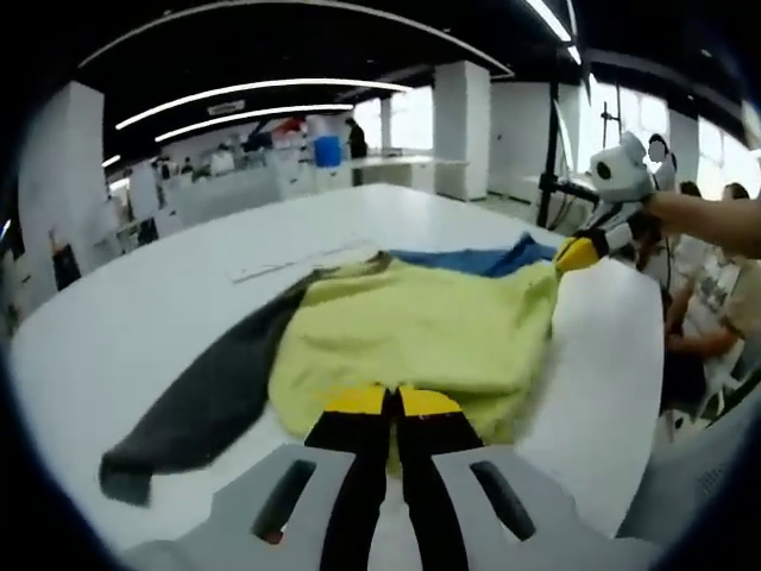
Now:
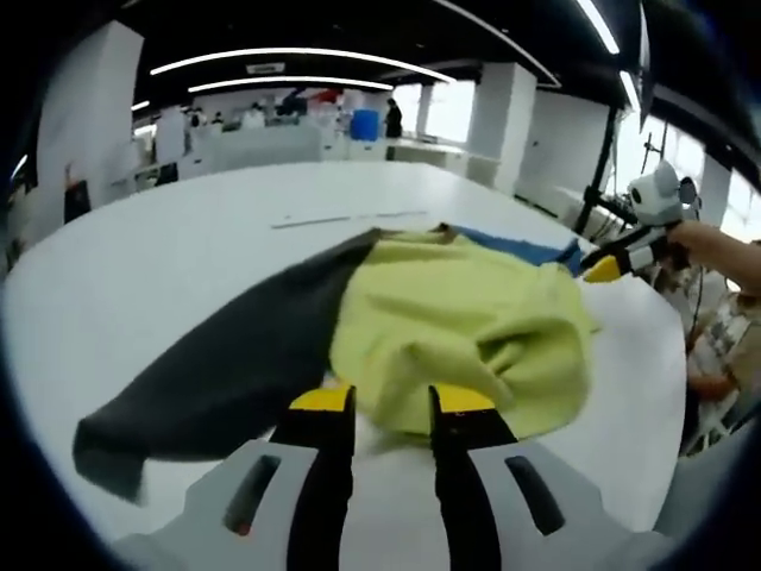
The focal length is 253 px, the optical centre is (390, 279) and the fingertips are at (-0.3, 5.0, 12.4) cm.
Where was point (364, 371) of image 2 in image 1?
[302, 407]
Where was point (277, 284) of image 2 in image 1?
[229, 339]
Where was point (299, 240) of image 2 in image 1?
[253, 292]
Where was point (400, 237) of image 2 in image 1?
[336, 274]
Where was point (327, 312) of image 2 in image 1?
[269, 356]
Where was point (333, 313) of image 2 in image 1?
[272, 359]
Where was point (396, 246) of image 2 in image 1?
[330, 285]
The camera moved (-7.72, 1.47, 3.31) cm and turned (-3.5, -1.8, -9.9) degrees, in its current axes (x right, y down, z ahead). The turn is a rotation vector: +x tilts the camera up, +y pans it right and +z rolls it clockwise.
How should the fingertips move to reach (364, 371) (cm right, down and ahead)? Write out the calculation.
Match in image 1: (302, 407)
Lens distortion: too large to triangulate
Depth ≈ 16.7 cm
Right of the camera ≈ -1.8 cm
Down from the camera ≈ 6.4 cm
Offset = (right, down, depth) - fingertips = (-1.8, 6.4, 16.7) - (-0.3, 5.0, 12.4) = (-1.5, 1.4, 4.3) cm
Between the fingers? no
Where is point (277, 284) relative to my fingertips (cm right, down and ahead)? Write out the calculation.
Match in image 1: (229, 339)
Lens distortion: too large to triangulate
Depth ≈ 22.5 cm
Right of the camera ≈ -10.8 cm
Down from the camera ≈ 0.5 cm
Offset = (right, down, depth) - fingertips = (-10.8, 0.5, 22.5) - (-0.3, 5.0, 12.4) = (-10.5, -4.5, 10.1) cm
Between the fingers? no
